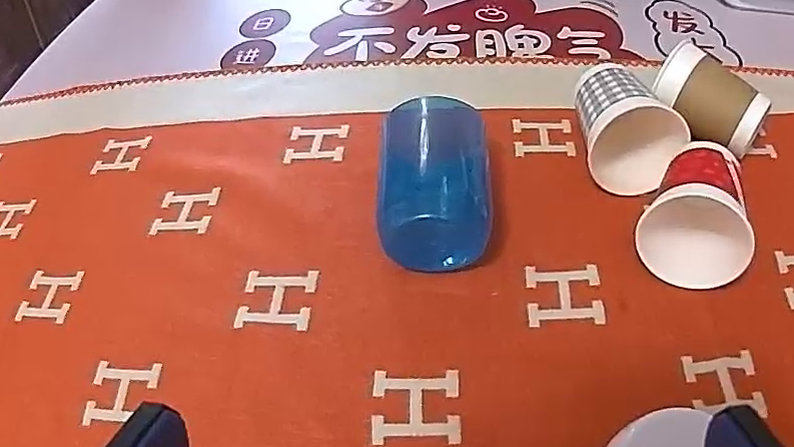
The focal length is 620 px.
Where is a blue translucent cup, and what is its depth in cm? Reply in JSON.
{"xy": [434, 185], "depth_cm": 36.2}
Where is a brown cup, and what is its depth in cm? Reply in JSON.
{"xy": [712, 95], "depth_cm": 43.5}
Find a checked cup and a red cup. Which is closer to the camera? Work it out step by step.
Checked cup: pixel (627, 130), depth ~ 40.4 cm
Red cup: pixel (697, 220), depth ~ 35.1 cm
Compare the depths: 35.1 < 40.4
Answer: red cup
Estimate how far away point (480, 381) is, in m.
0.34
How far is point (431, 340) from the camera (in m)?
0.35
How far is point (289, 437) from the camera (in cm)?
31.1
